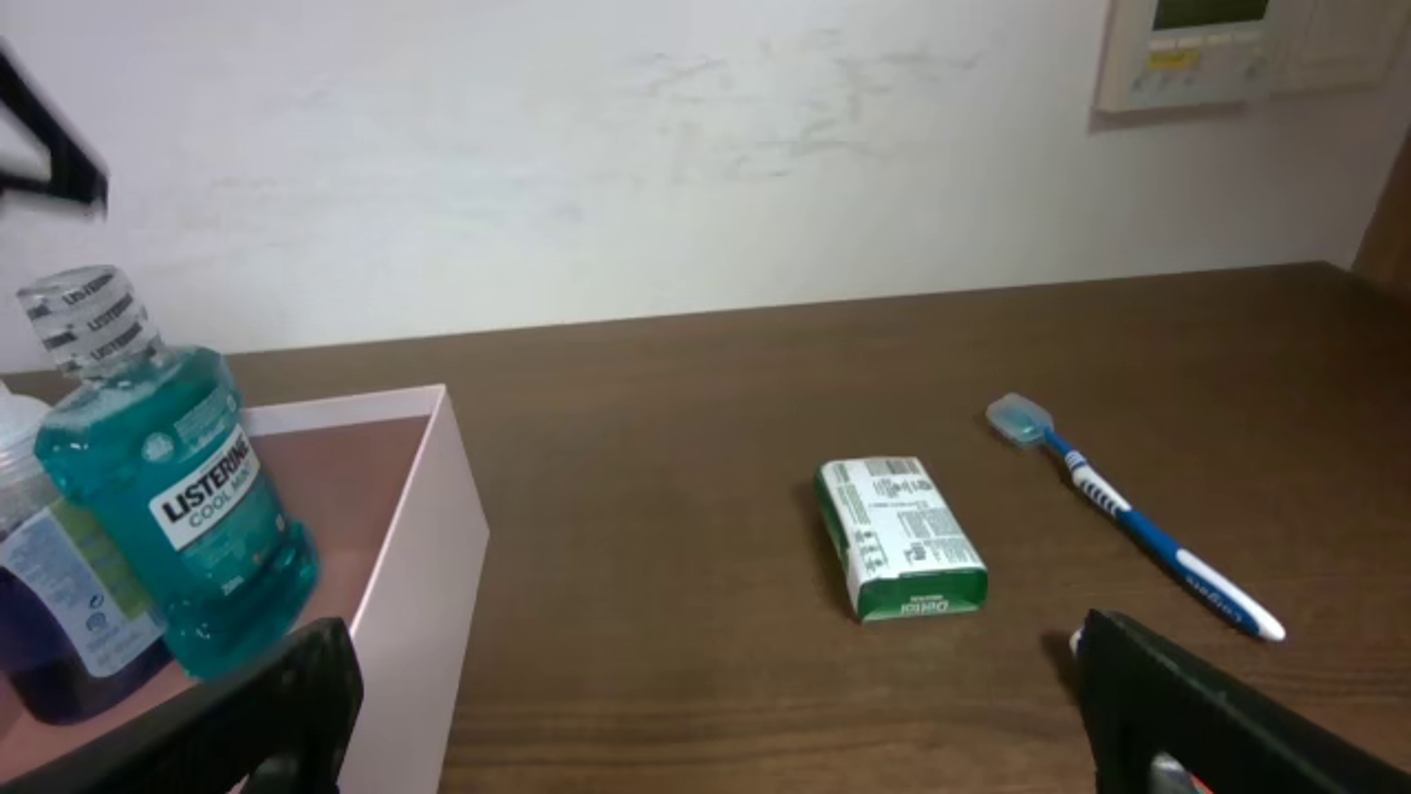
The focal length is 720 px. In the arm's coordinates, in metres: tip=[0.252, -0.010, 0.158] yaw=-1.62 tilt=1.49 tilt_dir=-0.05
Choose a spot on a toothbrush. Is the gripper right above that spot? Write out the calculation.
Toothbrush: at (1021, 420)
Where the gripper would land: below the picture
Error right in the picture ~ 0.178 m
Error up in the picture ~ 0.294 m
Picture right, in the arm's axes = (cos(yaw), sin(yaw)) = (cos(-1.62), sin(-1.62)) = (-0.049, -0.999)
Picture up, in the arm's axes = (-sin(yaw), cos(yaw)) = (0.999, -0.049)
Move = error right * picture right + error up * picture up = 0.178 * (-0.049, -0.999) + 0.294 * (0.999, -0.049) = (0.285, -0.192) m
Goal = tip + move = (0.252, -0.010) + (0.285, -0.192) = (0.537, -0.202) m
Distance to move = sqrt(0.285**2 + (-0.192)**2) = 0.344 m
Lined up (within 0.02 m)? 0.344 >= 0.02, so no
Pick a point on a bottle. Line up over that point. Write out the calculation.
Bottle: at (144, 451)
Where the gripper would land: below the picture
Error right in the picture ~ -0.210 m
Error up in the picture ~ 0.152 m
Picture right, in the arm's axes = (cos(yaw), sin(yaw)) = (cos(-1.62), sin(-1.62)) = (-0.049, -0.999)
Picture up, in the arm's axes = (-sin(yaw), cos(yaw)) = (0.999, -0.049)
Move = error right * picture right + error up * picture up = -0.210 * (-0.049, -0.999) + 0.152 * (0.999, -0.049) = (0.162, 0.202) m
Goal = tip + move = (0.252, -0.010) + (0.162, 0.202) = (0.414, 0.192) m
Distance to move = sqrt(0.162**2 + 0.202**2) = 0.259 m
Lined up before the move (within 0.02 m)? 0.259 >= 0.02, so no
